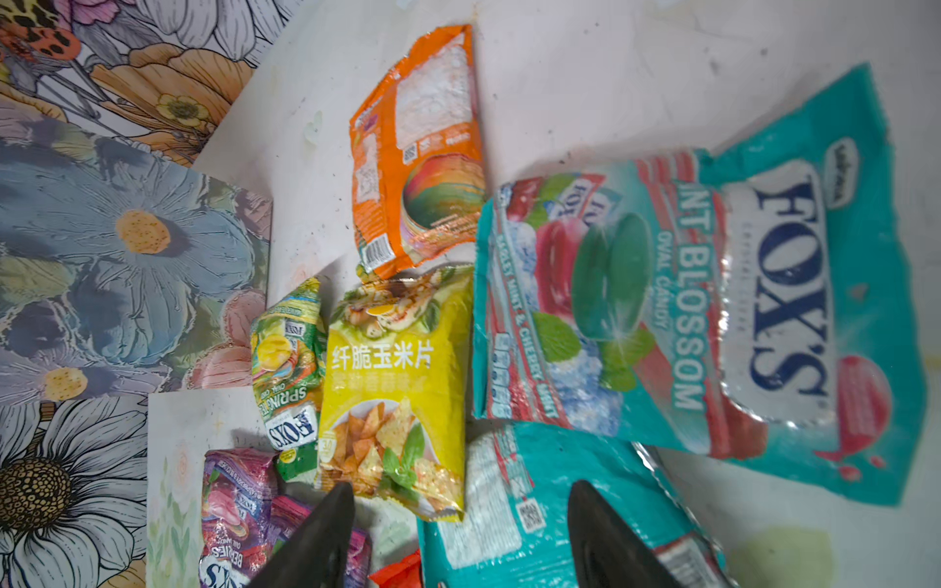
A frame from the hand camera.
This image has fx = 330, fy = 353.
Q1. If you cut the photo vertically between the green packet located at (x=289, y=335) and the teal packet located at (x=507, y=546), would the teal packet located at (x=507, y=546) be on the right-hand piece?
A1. yes

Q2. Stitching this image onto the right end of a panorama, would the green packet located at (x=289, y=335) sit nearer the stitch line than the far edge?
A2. yes

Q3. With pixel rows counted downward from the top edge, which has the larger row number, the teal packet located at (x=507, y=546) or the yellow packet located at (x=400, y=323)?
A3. the teal packet

